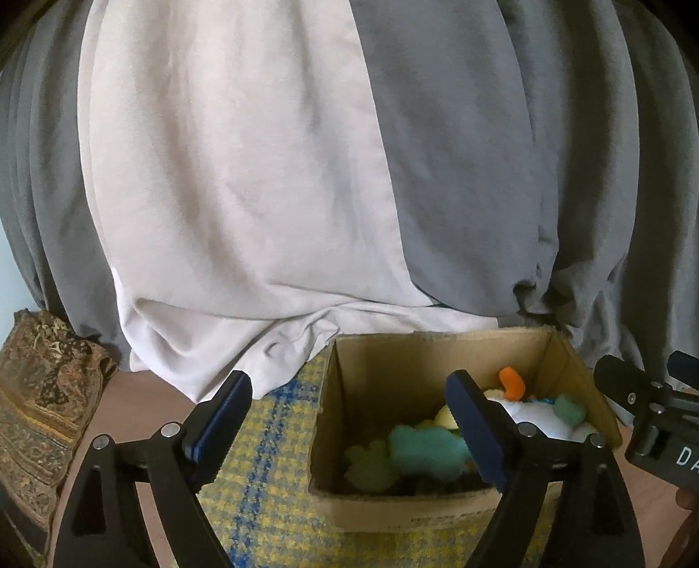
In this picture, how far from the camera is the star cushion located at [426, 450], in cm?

around 20.9 cm

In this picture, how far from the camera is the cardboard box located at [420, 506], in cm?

around 12.0 cm

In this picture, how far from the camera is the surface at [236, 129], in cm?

around 25.1 cm

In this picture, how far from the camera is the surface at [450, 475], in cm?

around 19.2 cm

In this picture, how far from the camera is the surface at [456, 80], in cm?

around 21.3 cm

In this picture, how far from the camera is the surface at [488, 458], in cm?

around 6.6 cm

